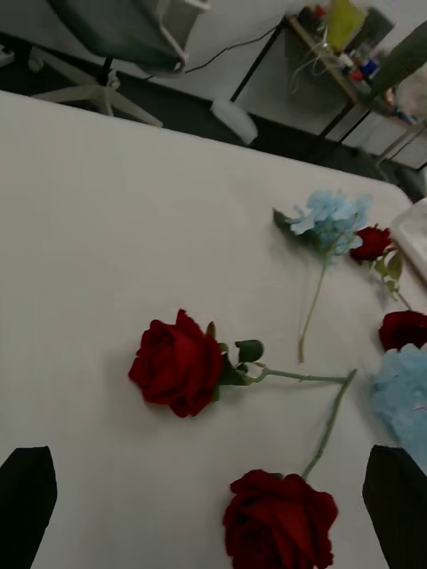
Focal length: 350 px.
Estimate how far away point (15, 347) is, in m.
0.281
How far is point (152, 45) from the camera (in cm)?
132.4
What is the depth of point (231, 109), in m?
2.399
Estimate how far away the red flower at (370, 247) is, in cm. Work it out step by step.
Physical span: about 6.5 cm
Endpoints: (370, 227), (370, 260)
Span in the image = 260 - 227 = 33 px
Distance = focal length * physical span / span in the image = 350 * 6.5 / 33 = 68.9 cm
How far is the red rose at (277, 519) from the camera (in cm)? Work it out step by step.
Physical span: about 9.0 cm
Endpoints: (223, 519), (334, 519)
Span in the image = 334 - 223 = 111 px
Distance = focal length * physical span / span in the image = 350 * 9.0 / 111 = 28.4 cm
